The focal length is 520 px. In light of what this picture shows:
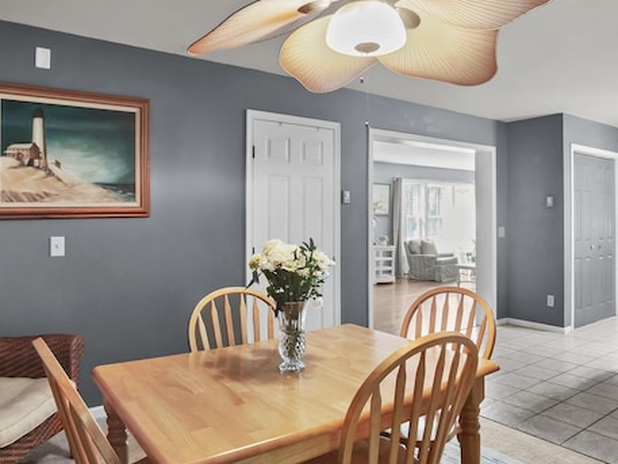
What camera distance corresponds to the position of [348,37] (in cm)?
149

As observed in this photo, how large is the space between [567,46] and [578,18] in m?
0.53

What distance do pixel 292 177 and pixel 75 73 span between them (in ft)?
5.57

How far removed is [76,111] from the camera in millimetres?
3263

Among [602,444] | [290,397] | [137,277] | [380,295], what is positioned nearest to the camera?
[290,397]

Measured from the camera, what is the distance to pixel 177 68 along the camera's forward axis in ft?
11.9

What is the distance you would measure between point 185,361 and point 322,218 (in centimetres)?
236

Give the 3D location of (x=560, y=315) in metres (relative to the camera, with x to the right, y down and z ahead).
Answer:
(2.81, 0.93, 5.67)

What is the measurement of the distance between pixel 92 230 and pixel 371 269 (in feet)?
7.74

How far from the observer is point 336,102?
4.47 metres

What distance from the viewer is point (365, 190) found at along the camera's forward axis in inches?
183

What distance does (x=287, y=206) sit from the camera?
4139 millimetres

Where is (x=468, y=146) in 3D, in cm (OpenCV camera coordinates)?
(181, -97, 570)

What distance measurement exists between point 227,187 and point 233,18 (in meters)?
2.40

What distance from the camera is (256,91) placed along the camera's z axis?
3.99m

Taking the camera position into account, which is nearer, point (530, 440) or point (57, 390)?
point (57, 390)

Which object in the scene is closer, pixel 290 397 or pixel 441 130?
pixel 290 397

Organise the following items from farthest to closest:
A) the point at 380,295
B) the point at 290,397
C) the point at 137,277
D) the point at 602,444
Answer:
the point at 380,295
the point at 137,277
the point at 602,444
the point at 290,397

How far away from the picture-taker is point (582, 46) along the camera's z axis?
10.7ft

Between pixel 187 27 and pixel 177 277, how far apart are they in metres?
1.67

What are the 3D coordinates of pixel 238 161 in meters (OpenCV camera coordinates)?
(-0.52, -0.53, 3.91)

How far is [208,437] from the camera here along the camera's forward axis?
4.77 ft

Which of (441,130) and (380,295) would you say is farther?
(380,295)
